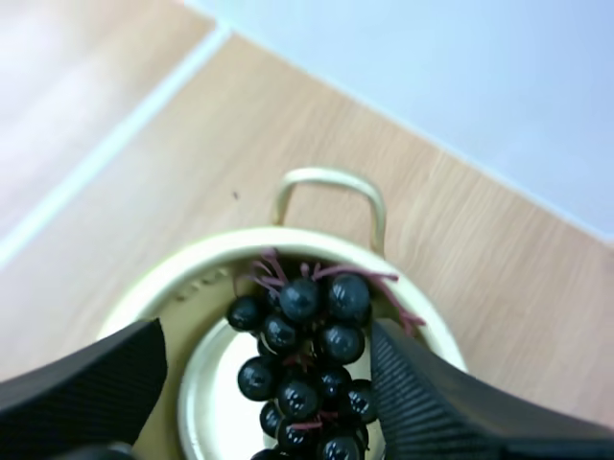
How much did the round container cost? Can't tell from the photo.
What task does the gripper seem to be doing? Picking up or placing dark berry-like fruit in a pot.
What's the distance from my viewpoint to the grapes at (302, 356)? Looks like 17.9 cm.
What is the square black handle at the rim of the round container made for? The handle at the rim is actually a curved, pale metallic loop, not square and black, and it looks made for holding the container.
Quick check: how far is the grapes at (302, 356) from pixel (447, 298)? It comes to 10.7 cm.
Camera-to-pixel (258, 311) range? 19.1 cm or so.
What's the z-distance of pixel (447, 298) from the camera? Somewhere near 23.4 cm.
